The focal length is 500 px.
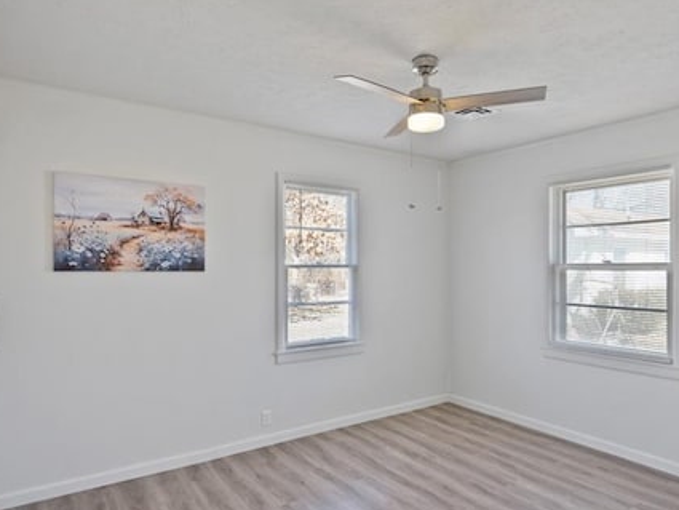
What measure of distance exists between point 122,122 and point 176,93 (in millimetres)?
459

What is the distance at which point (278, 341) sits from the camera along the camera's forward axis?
13.4ft

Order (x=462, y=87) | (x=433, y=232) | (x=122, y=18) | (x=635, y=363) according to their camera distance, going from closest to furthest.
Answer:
(x=122, y=18), (x=462, y=87), (x=635, y=363), (x=433, y=232)

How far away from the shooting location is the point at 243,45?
8.39ft

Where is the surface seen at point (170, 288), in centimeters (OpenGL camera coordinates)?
(-120, -24, -359)

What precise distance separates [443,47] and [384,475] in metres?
2.72

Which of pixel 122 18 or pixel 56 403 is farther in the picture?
pixel 56 403

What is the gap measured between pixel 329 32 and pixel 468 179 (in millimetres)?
2945

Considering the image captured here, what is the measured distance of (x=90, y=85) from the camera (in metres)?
3.17

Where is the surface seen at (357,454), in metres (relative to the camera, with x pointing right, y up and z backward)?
(0.14, -1.54, -3.78)

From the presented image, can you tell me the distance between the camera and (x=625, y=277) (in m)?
3.76

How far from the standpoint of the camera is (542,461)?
359 centimetres

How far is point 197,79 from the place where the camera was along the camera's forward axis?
303 cm

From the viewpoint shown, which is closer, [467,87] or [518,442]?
[467,87]

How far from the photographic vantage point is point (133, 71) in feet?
9.60

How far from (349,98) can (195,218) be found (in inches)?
54.9

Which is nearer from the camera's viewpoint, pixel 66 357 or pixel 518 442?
pixel 66 357

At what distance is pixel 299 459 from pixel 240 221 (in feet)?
6.11

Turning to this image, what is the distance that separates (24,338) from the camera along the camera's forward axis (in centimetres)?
310

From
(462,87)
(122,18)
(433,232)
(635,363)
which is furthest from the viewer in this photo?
(433,232)

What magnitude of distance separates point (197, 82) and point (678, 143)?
10.6ft

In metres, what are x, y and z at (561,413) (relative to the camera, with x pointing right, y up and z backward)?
(1.89, -1.34, -4.11)

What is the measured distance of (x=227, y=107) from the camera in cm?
356
